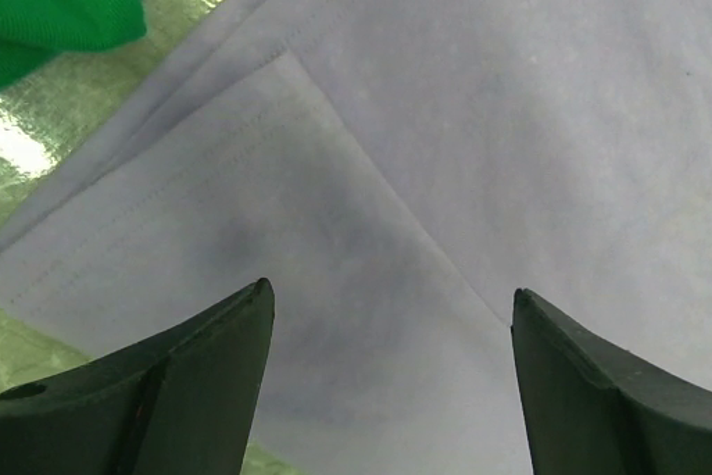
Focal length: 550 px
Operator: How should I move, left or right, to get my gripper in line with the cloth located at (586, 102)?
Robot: right
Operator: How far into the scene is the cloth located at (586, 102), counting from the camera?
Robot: approx. 9 in
